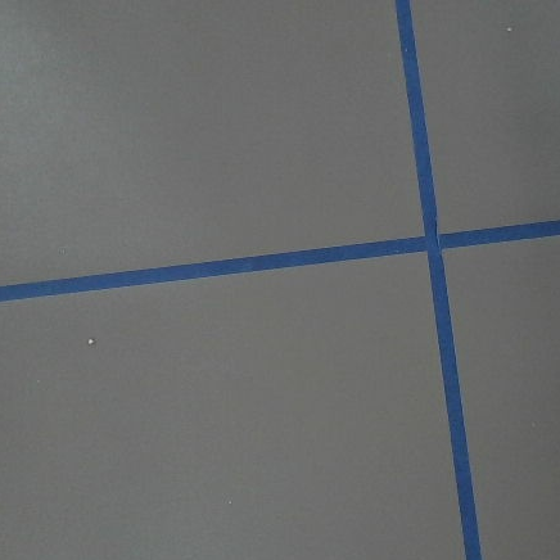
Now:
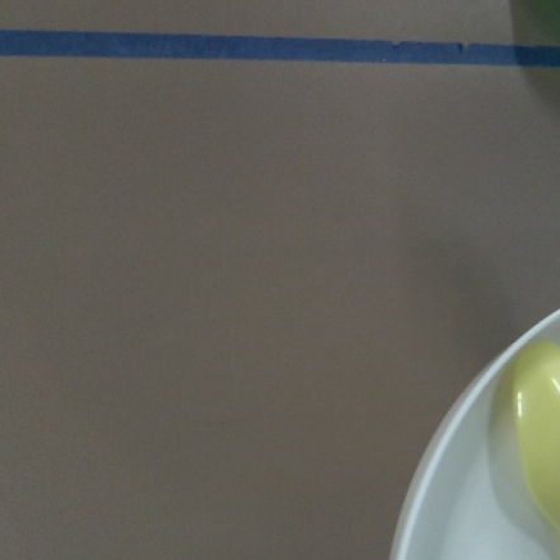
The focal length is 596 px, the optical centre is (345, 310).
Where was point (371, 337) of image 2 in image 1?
out of view
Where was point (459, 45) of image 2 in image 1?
out of view
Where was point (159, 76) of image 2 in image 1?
out of view
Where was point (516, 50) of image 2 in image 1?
out of view
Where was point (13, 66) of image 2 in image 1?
[555, 237]
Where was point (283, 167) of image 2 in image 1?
out of view
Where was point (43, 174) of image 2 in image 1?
out of view
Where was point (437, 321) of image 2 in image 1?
out of view
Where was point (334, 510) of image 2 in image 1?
out of view
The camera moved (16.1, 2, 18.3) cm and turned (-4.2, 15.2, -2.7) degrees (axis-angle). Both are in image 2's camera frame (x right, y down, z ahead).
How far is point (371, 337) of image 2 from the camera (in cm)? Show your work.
In image 1: out of view, so can't triangulate
Depth by eye ~ 26.4 cm
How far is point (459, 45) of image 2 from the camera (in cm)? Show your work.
In image 1: out of view, so can't triangulate
Depth by eye ~ 27.3 cm
